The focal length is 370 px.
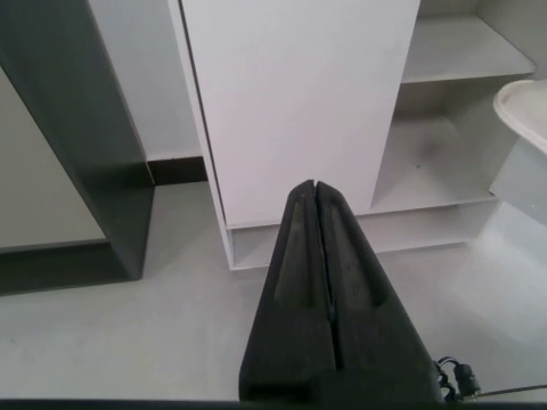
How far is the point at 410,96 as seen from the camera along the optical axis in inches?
32.34

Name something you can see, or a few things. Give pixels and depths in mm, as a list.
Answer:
- floor (92, 330): 696 mm

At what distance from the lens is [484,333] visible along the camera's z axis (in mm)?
684

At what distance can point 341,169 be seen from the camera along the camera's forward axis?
602mm

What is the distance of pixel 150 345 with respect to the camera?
0.676 meters

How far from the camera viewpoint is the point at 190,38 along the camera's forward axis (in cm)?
42.4

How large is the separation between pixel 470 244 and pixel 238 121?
59.8 centimetres

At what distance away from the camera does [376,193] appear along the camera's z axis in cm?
71.0

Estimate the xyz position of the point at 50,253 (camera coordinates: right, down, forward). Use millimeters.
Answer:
(-401, 87, 679)

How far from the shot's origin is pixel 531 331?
2.246 feet

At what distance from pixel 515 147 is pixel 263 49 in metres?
0.456

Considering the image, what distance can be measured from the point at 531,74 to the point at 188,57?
1.756 ft

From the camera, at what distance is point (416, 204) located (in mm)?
691

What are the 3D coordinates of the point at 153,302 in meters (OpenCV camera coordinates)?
(-0.234, 0.190, 0.732)

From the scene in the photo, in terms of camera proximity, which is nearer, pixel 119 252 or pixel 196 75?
pixel 196 75

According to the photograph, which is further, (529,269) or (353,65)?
(529,269)

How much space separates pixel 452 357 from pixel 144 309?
1.907 feet
